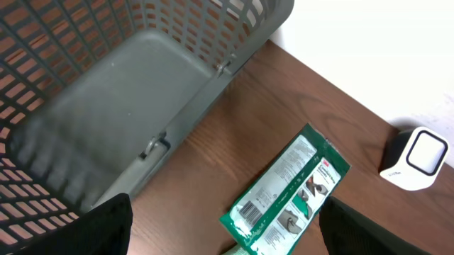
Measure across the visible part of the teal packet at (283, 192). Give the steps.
Actual size ≈ 13.2 cm
Edges: (263, 174), (312, 218)
Size in the image = √((312 - 263)² + (218 - 174)²) = 66 px
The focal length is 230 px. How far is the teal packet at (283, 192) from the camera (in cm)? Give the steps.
Distance = focal length × actual size / size in the image = 230 × 13.2 / 66 = 46.0 cm
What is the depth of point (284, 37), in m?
0.575
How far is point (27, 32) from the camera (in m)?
0.329
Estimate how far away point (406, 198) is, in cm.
52.7
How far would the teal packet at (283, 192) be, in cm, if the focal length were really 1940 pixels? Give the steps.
Distance = focal length × actual size / size in the image = 1940 × 13.2 / 66 = 388.0 cm
